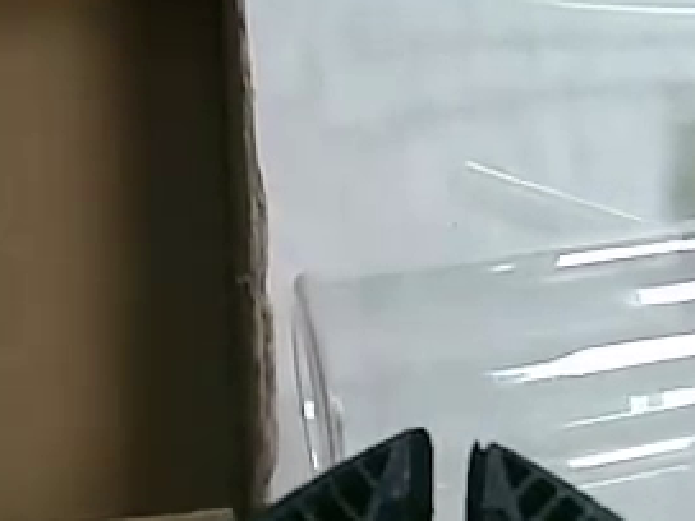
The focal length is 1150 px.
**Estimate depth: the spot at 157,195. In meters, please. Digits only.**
0.225

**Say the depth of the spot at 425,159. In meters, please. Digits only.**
0.232

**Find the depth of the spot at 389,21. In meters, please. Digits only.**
0.251

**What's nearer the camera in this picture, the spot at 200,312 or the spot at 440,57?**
spot at 200,312

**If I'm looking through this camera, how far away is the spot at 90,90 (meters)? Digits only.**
0.236

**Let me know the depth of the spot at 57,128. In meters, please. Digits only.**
0.232

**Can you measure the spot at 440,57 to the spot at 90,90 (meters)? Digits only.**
0.071

